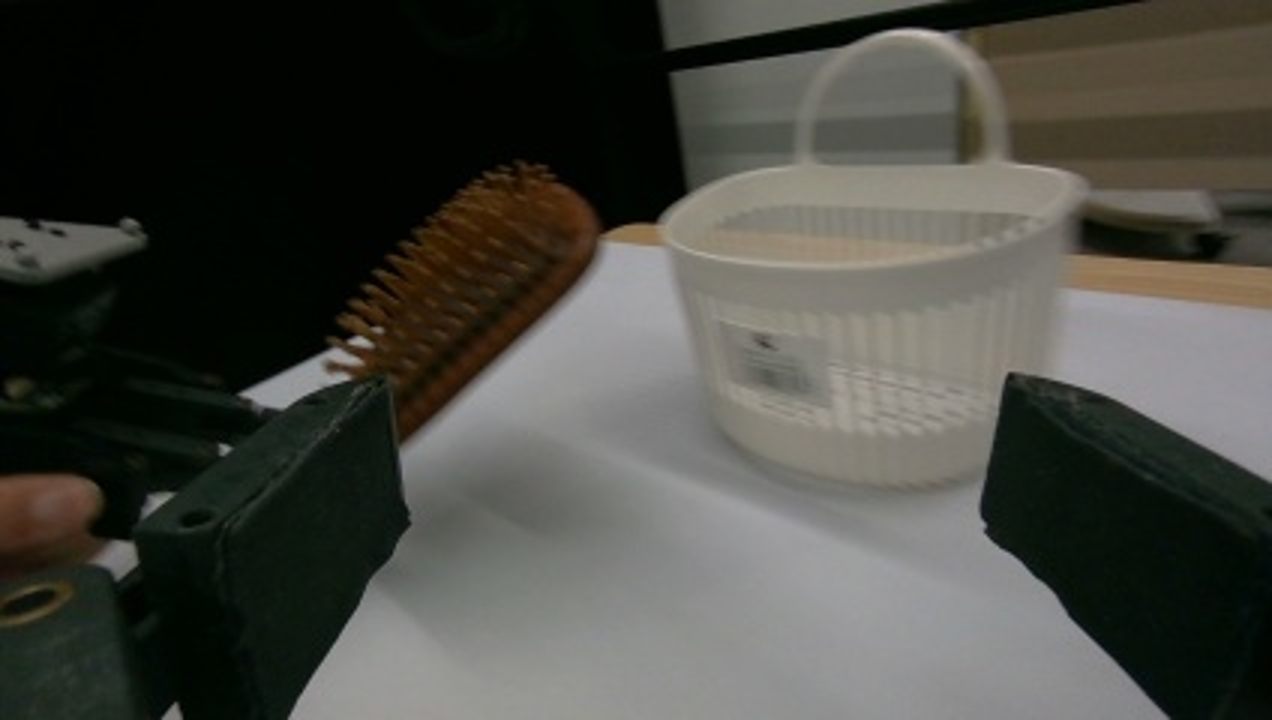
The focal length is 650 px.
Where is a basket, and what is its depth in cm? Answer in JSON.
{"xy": [877, 301], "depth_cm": 21.2}
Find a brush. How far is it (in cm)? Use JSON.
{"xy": [472, 283], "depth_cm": 23.6}
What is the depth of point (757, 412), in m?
0.268
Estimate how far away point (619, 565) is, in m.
0.254
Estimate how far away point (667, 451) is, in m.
0.312
